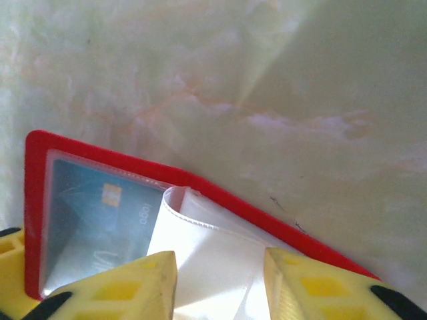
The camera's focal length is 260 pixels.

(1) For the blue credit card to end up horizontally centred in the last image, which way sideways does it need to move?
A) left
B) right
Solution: B
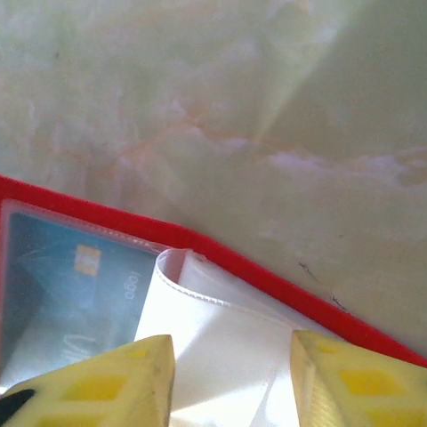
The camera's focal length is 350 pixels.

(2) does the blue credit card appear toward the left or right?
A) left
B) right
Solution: A
